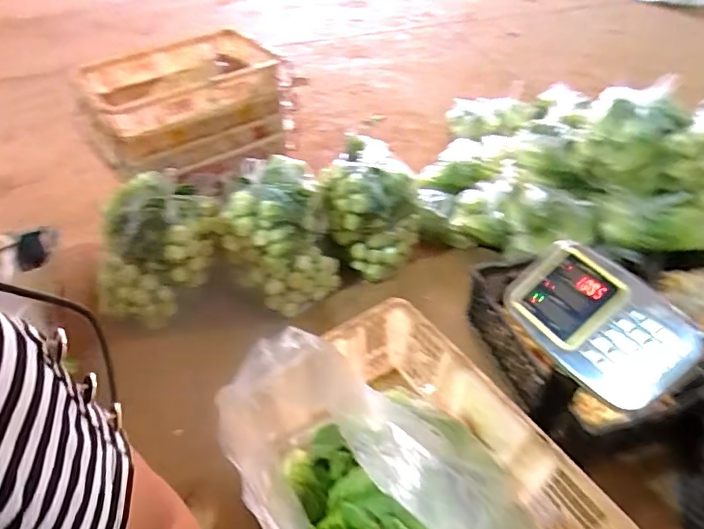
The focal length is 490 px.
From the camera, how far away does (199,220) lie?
1548mm

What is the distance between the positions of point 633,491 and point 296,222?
1188mm

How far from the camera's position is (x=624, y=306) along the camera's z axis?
2.207ft

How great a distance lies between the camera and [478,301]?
1.600 metres

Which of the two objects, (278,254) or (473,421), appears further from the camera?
(278,254)

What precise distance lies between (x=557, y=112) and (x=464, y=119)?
0.508 m

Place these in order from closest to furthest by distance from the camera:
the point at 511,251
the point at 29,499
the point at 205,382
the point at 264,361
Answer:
1. the point at 29,499
2. the point at 264,361
3. the point at 205,382
4. the point at 511,251

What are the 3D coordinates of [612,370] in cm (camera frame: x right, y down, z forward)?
(35.7, 14.6, 67.3)

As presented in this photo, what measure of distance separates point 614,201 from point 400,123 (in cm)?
144.8

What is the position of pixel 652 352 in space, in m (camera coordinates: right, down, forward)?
(0.403, 0.118, 0.659)

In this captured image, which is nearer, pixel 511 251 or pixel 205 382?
pixel 205 382

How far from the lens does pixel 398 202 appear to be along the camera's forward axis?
163.3cm

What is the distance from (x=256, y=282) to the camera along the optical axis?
1626 mm

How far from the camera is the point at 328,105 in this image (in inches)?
109.40

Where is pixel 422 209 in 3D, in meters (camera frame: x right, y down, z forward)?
(0.269, -0.210, 1.888)

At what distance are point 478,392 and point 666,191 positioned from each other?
1296 mm

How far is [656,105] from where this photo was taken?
1687mm

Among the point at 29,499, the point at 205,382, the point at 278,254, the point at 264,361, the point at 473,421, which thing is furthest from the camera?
the point at 278,254

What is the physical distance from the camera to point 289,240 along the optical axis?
1.531 meters

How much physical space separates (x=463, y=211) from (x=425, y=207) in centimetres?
15.3

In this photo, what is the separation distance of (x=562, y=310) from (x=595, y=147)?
125.4 centimetres

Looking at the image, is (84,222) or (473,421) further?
(84,222)

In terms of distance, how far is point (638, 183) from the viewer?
165.1 cm
